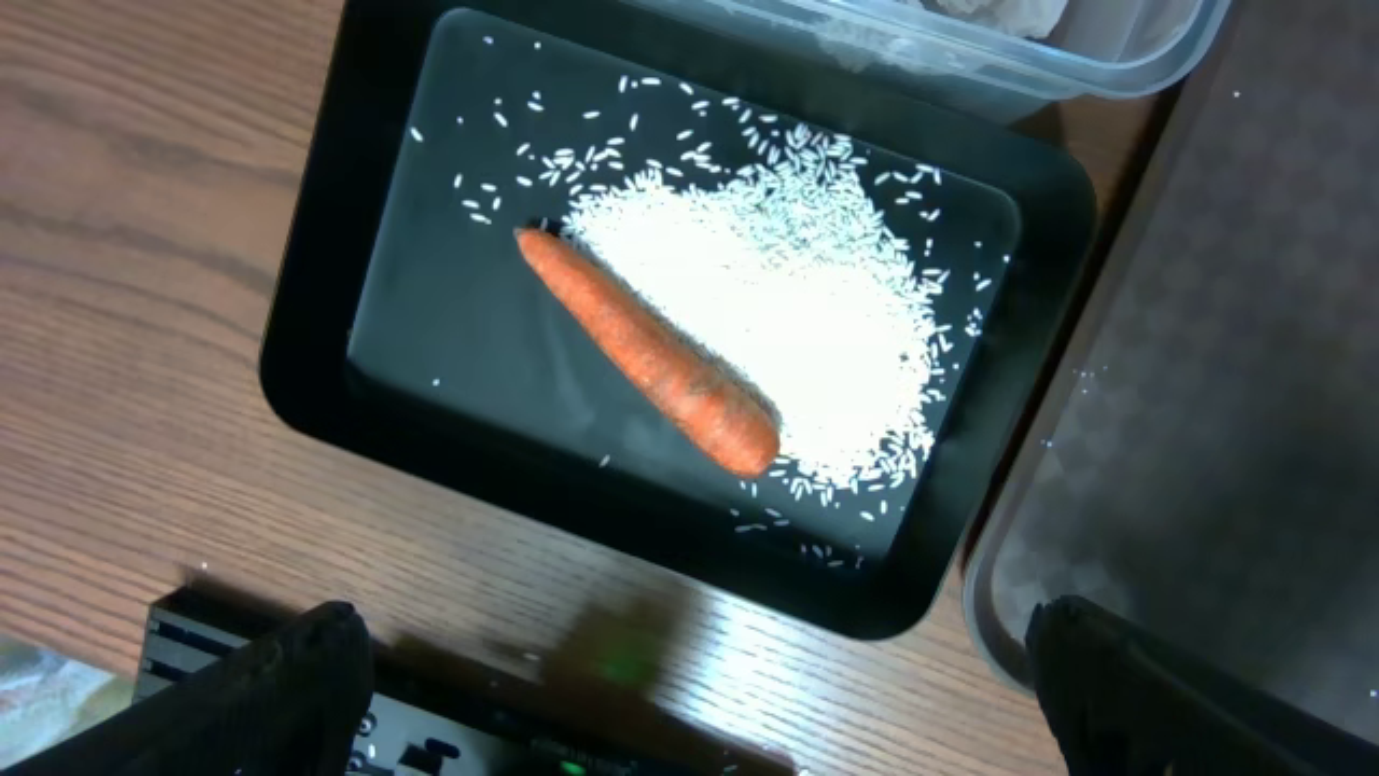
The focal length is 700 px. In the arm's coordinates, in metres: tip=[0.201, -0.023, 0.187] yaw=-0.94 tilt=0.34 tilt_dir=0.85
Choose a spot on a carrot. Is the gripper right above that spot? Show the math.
Carrot: pixel (716, 412)
Where the gripper would land: (725, 422)
Error right in the image ~ -0.004 m
Error up in the image ~ 0.003 m
Image right, in the arm's axes = (cos(yaw), sin(yaw)) = (cos(-0.94), sin(-0.94)) = (0.590, -0.808)
Image up, in the arm's axes = (-sin(yaw), cos(yaw)) = (0.808, 0.590)
Move = error right * image right + error up * image up = -0.004 * (0.590, -0.808) + 0.003 * (0.808, 0.590) = (0.000, 0.005) m
Goal = tip + move = (0.201, -0.023) + (0.000, 0.005) = (0.201, -0.018) m
Length of the move = sqrt(0.000**2 + 0.005**2) = 0.005 m
Lined up (within 0.02 m)? 0.005 < 0.02, so yes
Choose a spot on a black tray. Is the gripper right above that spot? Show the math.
Black tray: pixel (352, 386)
Where the gripper would land: (725, 422)
Error right in the image ~ -0.164 m
Error up in the image ~ 0.006 m
Image right, in the arm's axes = (cos(yaw), sin(yaw)) = (cos(-0.94), sin(-0.94)) = (0.590, -0.808)
Image up, in the arm's axes = (-sin(yaw), cos(yaw)) = (0.808, 0.590)
Move = error right * image right + error up * image up = -0.164 * (0.590, -0.808) + 0.006 * (0.808, 0.590) = (-0.092, 0.136) m
Goal = tip + move = (0.201, -0.023) + (-0.092, 0.136) = (0.109, 0.113) m
Length of the move = sqrt((-0.092)**2 + 0.136**2) = 0.164 m
Lined up (within 0.02 m)? 0.164 >= 0.02, so no
